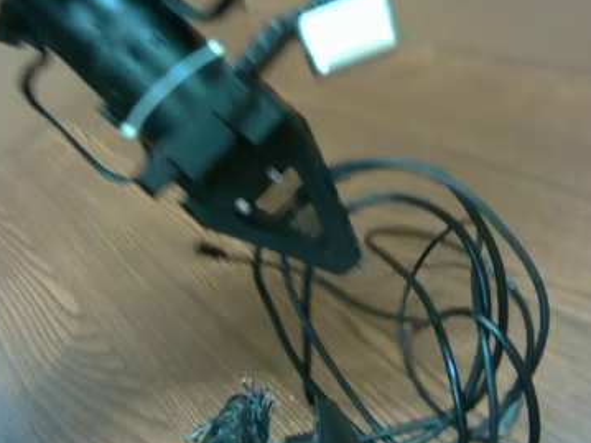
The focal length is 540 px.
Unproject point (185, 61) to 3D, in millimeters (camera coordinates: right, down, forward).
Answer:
(-48, -70, 235)

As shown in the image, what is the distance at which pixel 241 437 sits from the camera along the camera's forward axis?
0.243ft

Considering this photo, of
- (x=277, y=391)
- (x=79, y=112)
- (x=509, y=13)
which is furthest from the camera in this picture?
(x=79, y=112)

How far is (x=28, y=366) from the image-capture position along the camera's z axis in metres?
0.510

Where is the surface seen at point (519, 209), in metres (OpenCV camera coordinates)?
(0.194, -0.010, 0.462)

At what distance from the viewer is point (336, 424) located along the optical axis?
0.079 m

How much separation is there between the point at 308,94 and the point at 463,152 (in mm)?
250

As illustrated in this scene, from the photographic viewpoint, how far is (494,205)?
18.63 inches

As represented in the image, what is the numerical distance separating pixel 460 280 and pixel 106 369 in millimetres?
318

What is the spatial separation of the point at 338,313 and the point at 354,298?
19 mm

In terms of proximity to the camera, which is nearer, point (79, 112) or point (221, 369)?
point (221, 369)

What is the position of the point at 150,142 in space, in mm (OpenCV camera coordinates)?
(-65, -35, 239)

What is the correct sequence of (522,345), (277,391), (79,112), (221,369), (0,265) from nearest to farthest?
1. (522,345)
2. (277,391)
3. (221,369)
4. (0,265)
5. (79,112)

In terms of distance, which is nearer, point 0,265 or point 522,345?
point 522,345

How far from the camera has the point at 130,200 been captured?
26.02 inches

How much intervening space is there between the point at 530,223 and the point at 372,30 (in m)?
0.287

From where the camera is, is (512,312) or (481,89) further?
(481,89)

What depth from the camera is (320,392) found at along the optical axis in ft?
1.297

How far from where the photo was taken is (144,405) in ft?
1.431

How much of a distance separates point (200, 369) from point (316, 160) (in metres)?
0.265

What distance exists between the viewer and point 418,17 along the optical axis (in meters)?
0.705

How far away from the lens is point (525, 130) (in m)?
0.531

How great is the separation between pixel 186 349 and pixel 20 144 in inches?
23.75
